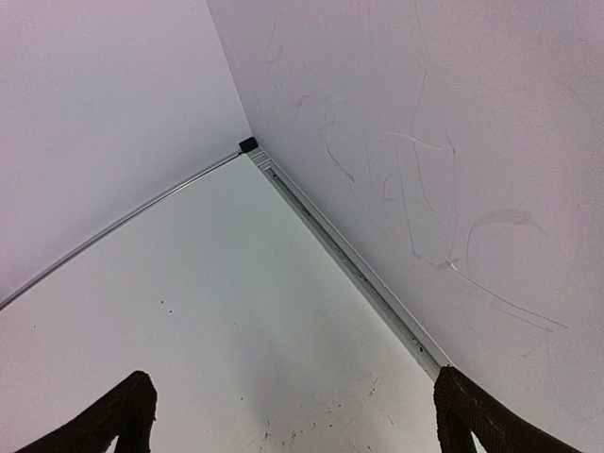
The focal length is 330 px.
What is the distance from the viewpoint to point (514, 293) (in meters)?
0.157

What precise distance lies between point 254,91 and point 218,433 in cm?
41.5

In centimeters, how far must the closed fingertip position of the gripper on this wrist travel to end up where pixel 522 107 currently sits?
13.2

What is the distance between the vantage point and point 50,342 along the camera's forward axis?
14.83 inches

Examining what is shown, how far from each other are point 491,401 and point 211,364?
0.301 meters

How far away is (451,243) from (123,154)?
0.492 metres

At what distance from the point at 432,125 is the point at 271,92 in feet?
0.821

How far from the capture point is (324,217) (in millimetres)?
416

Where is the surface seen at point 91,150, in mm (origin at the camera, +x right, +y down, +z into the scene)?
(-327, -122, 442)

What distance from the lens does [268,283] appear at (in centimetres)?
36.8

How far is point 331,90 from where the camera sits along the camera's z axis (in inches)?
9.20

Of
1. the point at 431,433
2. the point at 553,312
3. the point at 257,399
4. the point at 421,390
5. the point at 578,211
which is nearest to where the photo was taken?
the point at 578,211

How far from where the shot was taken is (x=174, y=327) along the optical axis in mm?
355

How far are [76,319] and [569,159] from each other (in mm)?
549

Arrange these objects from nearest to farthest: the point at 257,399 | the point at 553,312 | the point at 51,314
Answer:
the point at 553,312 < the point at 257,399 < the point at 51,314

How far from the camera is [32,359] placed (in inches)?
14.27

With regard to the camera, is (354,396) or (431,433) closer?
(431,433)

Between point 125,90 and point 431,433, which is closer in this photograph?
point 431,433

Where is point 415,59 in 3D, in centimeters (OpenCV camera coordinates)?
(6.0, -8.3, 14.1)

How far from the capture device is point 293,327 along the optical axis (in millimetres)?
327

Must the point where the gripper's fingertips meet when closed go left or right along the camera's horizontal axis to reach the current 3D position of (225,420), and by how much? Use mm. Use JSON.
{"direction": "left", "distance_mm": 71}

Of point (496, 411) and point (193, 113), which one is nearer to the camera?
point (496, 411)

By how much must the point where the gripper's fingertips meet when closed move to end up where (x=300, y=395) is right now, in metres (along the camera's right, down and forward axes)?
(0.003, 0.108, 0.184)

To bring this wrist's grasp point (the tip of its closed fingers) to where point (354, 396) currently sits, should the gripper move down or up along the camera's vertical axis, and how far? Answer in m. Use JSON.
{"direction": "down", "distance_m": 0.104}

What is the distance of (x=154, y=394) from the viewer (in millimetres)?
93

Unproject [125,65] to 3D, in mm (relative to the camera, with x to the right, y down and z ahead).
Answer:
(-247, -236, 392)

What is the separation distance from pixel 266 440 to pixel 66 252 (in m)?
0.499
